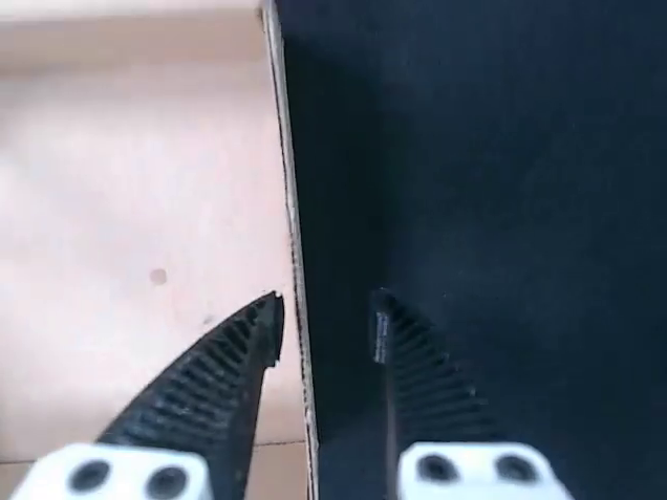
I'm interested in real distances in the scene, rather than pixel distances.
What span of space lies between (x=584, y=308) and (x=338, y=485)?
0.378 feet

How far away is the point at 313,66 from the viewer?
0.516 ft

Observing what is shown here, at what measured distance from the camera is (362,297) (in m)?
0.173

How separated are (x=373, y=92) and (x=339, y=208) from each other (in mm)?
40

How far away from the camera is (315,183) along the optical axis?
164 mm

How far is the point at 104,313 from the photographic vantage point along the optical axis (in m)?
0.179

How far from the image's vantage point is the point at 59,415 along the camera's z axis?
18.9cm

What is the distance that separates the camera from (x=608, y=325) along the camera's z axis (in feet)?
0.578

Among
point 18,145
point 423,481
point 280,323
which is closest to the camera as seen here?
point 423,481

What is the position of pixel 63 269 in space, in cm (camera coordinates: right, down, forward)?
(-10.0, 0.7, 17.5)

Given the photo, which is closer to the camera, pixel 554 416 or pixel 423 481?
pixel 423 481

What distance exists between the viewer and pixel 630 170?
16.3cm

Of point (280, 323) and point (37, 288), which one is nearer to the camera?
point (280, 323)

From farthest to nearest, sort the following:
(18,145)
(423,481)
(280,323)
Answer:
(18,145), (280,323), (423,481)

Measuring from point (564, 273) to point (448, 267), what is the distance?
0.138 ft

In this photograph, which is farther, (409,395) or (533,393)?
(533,393)

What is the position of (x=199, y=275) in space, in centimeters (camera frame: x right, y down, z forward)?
(-5.0, 0.9, 17.6)

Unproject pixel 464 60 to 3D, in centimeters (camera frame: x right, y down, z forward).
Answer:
(4.3, -6.2, 15.6)

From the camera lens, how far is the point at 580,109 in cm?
16.0

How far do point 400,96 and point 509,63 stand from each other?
0.037 meters

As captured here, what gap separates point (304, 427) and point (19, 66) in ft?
0.547

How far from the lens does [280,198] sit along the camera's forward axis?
170mm

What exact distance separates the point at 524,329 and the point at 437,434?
0.339ft
